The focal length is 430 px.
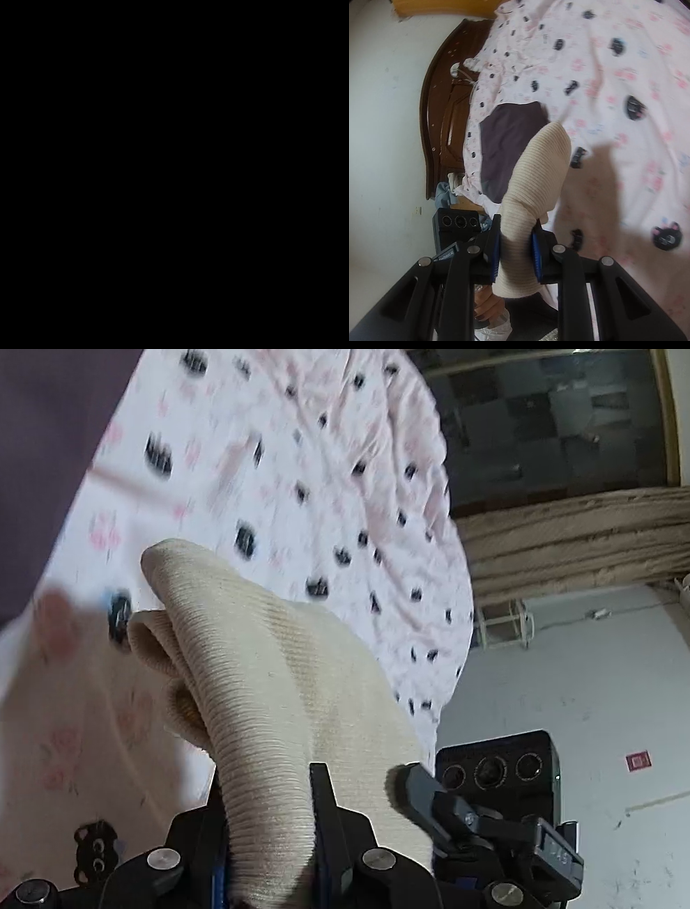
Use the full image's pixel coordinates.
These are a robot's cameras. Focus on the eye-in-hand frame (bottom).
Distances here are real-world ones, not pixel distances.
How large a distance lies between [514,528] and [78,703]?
2322 mm

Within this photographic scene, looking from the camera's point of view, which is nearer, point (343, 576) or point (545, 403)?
point (343, 576)

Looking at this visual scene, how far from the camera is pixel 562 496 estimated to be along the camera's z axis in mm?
2076

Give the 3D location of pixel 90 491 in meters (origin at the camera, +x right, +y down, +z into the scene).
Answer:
(-0.128, -0.075, 0.185)

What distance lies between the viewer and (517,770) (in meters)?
0.24

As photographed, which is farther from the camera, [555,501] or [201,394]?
[555,501]

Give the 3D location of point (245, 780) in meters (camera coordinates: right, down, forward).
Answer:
(-0.022, 0.034, 0.091)

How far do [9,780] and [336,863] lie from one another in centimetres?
12.2

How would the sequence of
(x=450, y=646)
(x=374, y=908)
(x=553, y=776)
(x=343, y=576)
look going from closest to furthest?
(x=374, y=908), (x=553, y=776), (x=343, y=576), (x=450, y=646)

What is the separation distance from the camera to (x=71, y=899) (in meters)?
0.06

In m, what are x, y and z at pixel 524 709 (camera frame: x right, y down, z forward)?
(0.908, 0.379, 1.987)

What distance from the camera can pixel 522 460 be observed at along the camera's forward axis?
2.01m

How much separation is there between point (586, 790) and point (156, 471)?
1923 mm

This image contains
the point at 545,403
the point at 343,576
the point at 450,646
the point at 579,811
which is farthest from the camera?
the point at 545,403

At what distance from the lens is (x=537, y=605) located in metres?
2.45

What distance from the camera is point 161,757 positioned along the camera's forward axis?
19.4cm

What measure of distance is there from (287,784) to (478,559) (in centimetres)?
234.1

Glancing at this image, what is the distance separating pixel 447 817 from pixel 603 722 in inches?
80.37

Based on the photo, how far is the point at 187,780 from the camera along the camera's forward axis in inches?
8.16

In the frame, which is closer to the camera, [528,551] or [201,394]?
[201,394]

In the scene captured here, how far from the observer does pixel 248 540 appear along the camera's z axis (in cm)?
36.3

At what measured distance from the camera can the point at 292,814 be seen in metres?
0.09

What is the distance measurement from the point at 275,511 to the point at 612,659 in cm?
220.2
